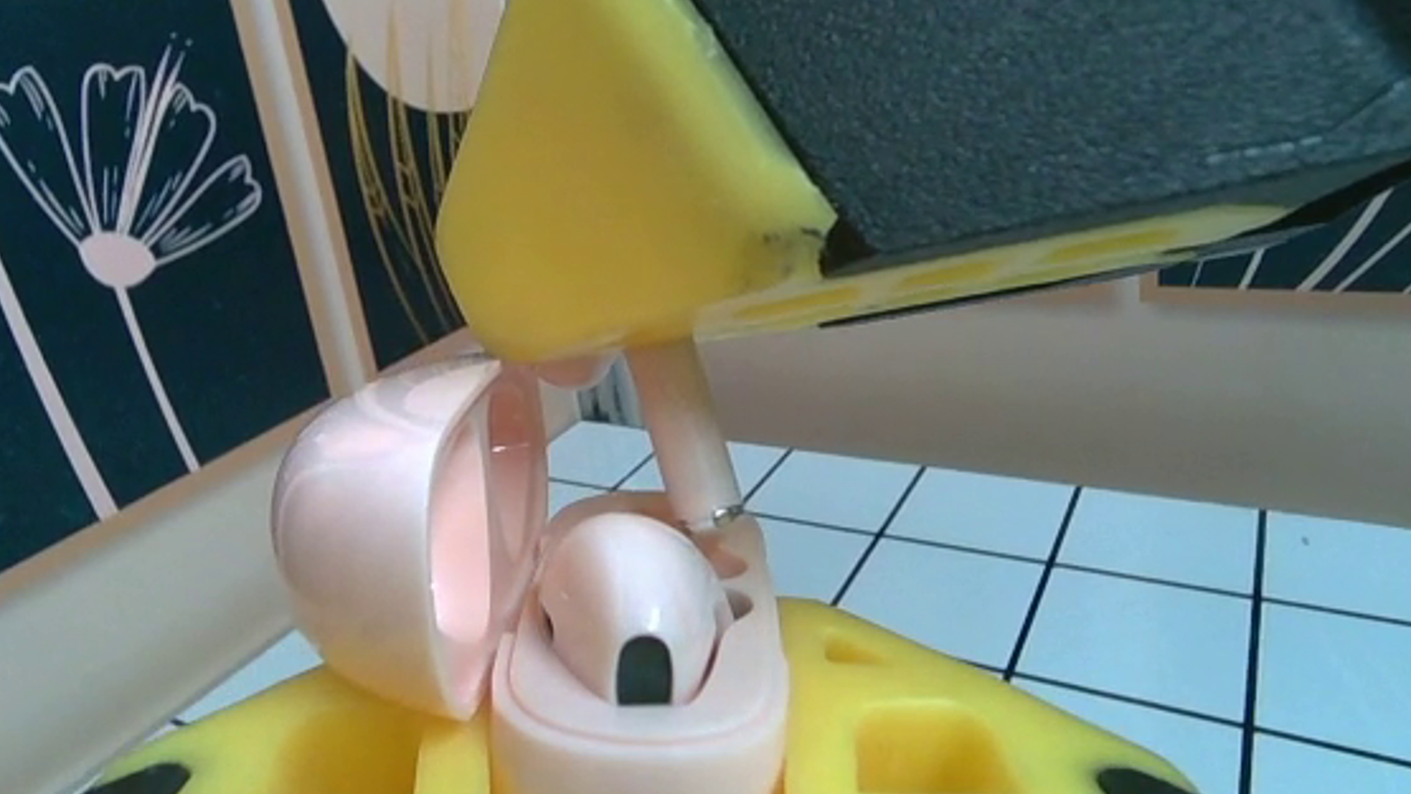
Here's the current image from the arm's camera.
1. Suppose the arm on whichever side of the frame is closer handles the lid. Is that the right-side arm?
No
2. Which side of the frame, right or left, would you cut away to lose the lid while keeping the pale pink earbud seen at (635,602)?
Left
